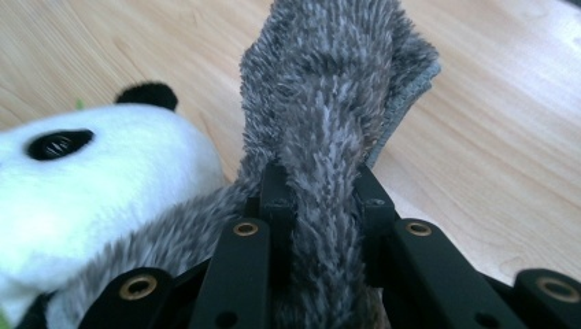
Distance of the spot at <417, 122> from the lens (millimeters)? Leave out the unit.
211
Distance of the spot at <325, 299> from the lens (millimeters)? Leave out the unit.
72
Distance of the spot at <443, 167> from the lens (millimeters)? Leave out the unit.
200
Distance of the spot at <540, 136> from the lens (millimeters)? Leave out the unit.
198
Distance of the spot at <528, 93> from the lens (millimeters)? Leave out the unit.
207
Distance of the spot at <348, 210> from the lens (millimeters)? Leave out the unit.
80
